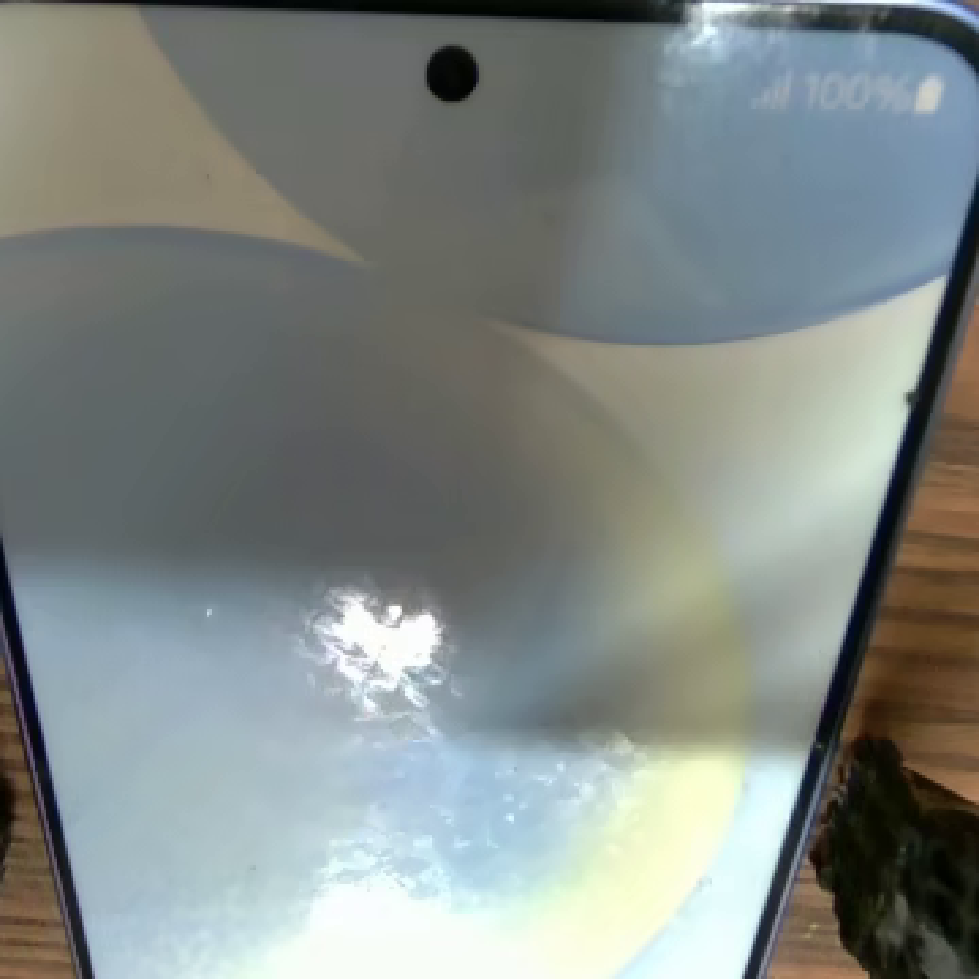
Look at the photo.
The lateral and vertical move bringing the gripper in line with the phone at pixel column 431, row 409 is zero centimetres right and five centimetres up.
